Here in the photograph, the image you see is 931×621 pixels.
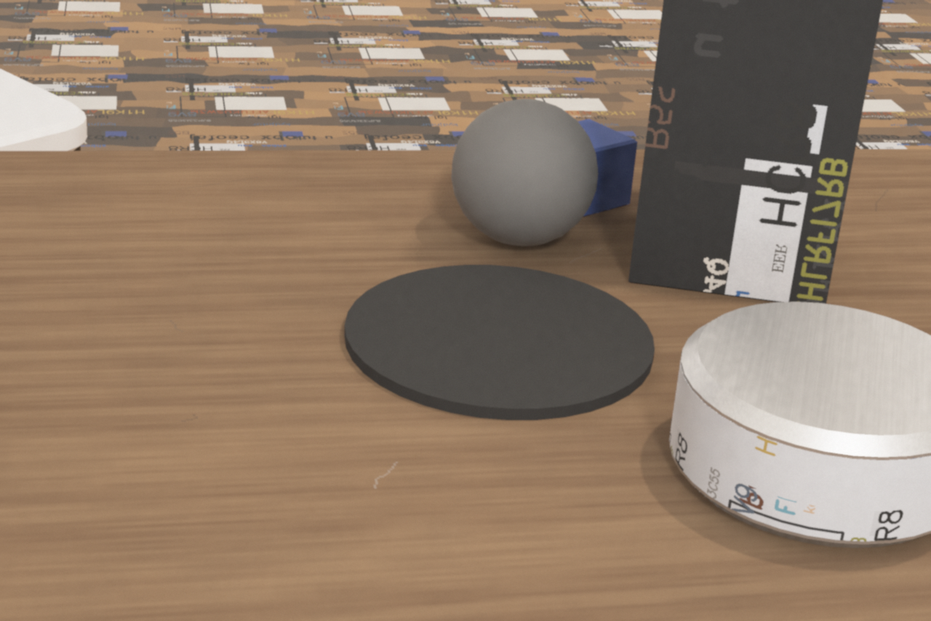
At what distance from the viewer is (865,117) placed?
9.645 ft

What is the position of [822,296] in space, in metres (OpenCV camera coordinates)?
(0.124, -0.005, 0.557)

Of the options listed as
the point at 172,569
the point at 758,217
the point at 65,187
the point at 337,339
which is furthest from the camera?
the point at 65,187

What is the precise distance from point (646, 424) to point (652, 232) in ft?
0.325

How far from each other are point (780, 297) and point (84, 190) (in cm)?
26.2

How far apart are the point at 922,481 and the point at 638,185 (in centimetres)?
25.7

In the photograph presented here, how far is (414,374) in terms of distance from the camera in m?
0.489

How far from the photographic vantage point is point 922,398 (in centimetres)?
43.2

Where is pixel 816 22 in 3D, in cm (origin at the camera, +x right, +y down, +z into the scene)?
(11.3, -9.3, 51.6)

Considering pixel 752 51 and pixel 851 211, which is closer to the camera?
pixel 752 51

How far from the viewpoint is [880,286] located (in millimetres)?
579

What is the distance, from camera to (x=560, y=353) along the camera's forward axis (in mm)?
508

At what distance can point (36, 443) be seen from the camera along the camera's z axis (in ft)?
1.467

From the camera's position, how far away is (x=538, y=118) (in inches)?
22.16

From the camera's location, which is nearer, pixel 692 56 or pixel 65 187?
pixel 692 56

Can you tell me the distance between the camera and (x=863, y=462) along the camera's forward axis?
1.350 ft

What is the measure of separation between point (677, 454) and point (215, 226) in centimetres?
21.5
